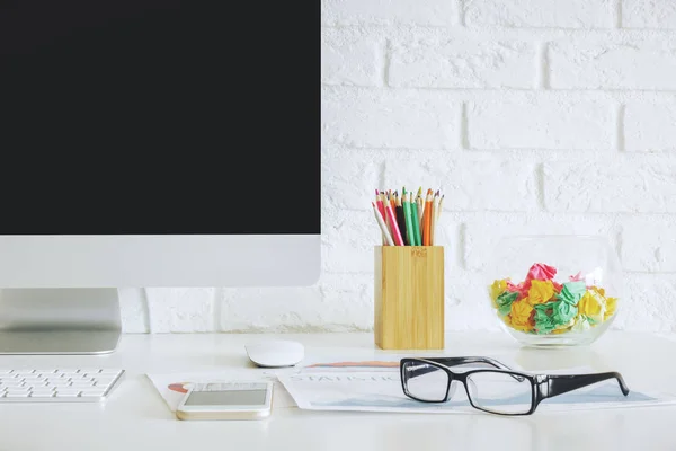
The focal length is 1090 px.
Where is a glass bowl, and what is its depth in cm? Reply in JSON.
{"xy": [556, 288], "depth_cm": 110.1}
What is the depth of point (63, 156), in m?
1.068
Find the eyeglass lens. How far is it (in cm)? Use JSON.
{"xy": [500, 392], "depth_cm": 88.3}
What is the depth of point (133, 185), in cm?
107.1
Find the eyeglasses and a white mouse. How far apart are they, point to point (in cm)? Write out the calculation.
Eyeglasses: pixel (491, 383), depth ≈ 91.1 cm
White mouse: pixel (275, 353), depth ≈ 100.8 cm
Gap in the image plane ≈ 18.7 cm
Depth gap = 100.8 − 91.1 = 9.7 cm
Distance = √(gap in the image plane² + depth gap²) = √(18.7² + 9.7²) = 21.1 cm
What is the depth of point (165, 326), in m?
1.260
